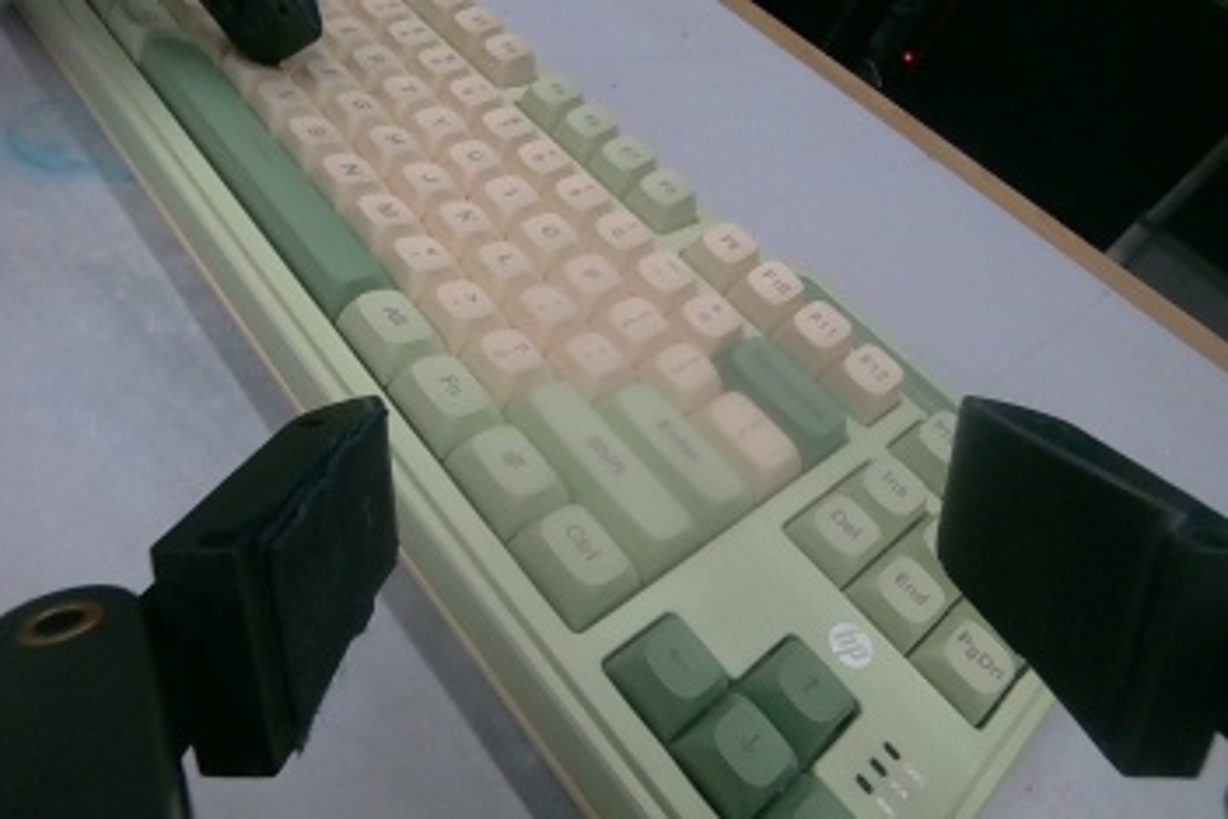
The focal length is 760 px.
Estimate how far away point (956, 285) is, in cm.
33.8
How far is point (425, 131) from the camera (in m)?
0.230
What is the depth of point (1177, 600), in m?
0.066
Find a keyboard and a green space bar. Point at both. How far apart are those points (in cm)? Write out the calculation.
Keyboard: pixel (673, 432), depth ≈ 17.8 cm
Green space bar: pixel (327, 257), depth ≈ 18.4 cm
Offset across the image ≈ 9.3 cm
Depth offset = 18.4 − 17.8 = 0.6 cm
Straight-line distance = √(offset across the image² + depth offset²) = √(9.3² + 0.6²) = 9.3 cm
